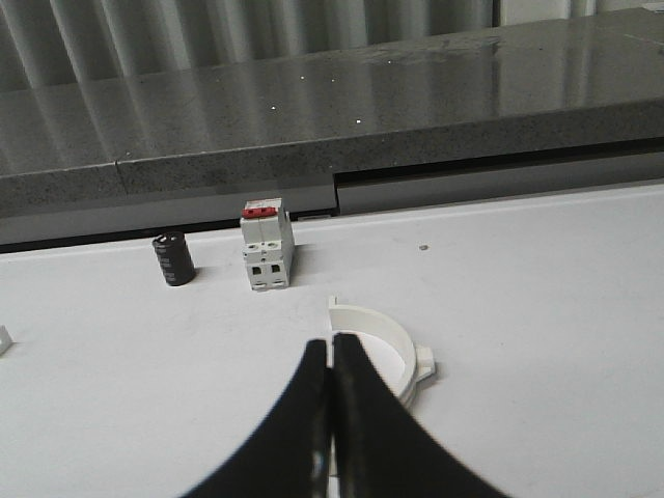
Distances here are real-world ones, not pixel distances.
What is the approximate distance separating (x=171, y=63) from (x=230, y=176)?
668 millimetres

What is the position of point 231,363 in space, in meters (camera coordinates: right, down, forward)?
(-0.074, 0.096, 0.390)

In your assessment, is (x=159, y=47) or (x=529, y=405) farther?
(x=159, y=47)

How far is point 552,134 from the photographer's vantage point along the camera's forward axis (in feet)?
1.709

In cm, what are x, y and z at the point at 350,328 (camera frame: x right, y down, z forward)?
(1.7, 7.2, 40.5)

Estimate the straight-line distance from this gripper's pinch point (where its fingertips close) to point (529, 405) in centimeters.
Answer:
24.6

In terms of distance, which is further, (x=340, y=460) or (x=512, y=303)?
(x=512, y=303)

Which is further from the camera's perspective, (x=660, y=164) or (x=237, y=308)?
(x=660, y=164)

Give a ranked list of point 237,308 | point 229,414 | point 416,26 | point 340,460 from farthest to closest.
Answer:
1. point 416,26
2. point 237,308
3. point 229,414
4. point 340,460

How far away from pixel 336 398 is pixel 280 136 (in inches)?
19.29

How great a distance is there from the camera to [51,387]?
394 mm

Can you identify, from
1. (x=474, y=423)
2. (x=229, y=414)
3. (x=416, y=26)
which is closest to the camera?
(x=474, y=423)

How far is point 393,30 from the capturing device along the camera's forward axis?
41.87 inches

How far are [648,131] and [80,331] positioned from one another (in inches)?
22.64

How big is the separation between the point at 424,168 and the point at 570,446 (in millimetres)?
346

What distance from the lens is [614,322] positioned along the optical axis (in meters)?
0.373

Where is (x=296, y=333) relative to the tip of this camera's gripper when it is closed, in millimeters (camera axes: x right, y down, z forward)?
(-29, 46, 295)

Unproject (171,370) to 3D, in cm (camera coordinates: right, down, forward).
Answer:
(-12.0, 10.2, 39.2)

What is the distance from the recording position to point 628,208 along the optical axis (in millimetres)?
516

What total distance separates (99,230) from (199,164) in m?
0.164

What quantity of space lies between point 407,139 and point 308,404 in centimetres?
46.9

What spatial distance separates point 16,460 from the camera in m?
0.335

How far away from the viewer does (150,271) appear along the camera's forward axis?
0.532 m

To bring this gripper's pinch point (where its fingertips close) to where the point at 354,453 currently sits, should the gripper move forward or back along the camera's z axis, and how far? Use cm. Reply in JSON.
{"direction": "back", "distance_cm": 4.1}

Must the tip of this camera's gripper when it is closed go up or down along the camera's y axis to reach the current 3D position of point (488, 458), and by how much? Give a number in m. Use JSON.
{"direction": "down", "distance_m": 0.093}

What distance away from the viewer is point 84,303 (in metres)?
0.494

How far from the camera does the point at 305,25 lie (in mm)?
1050
